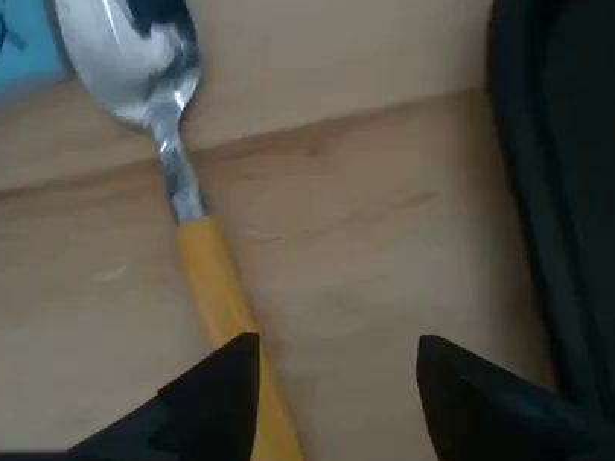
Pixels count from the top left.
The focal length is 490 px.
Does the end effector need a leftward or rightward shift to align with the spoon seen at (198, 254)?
left
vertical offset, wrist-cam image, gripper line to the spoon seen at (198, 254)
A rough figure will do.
up: 0.01 meters
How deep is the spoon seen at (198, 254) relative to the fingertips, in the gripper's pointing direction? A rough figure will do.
0.04 meters
